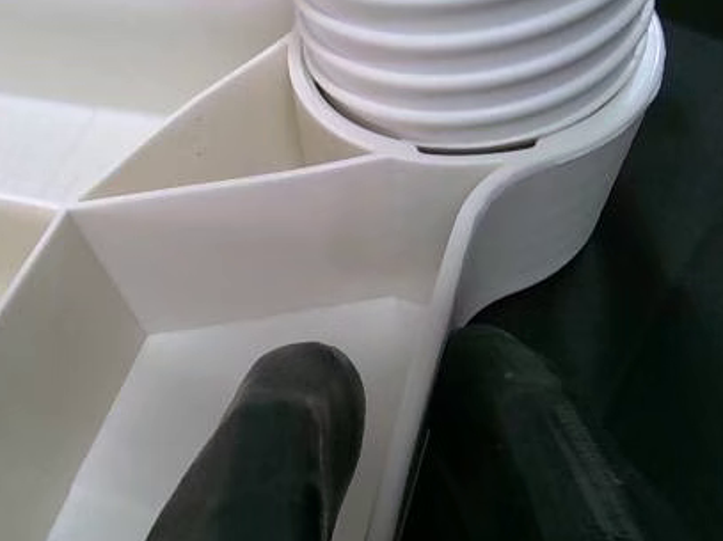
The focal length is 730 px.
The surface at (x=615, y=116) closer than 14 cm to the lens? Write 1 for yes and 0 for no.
1

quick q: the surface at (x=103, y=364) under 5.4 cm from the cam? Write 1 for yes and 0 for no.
0

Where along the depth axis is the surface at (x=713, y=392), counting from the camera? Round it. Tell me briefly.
11 cm or so.

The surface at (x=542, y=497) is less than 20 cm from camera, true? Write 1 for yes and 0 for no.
1

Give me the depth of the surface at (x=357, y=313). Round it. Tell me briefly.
Maybe 13 cm.

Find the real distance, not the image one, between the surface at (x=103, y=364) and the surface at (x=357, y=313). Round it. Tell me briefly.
5 cm or so.

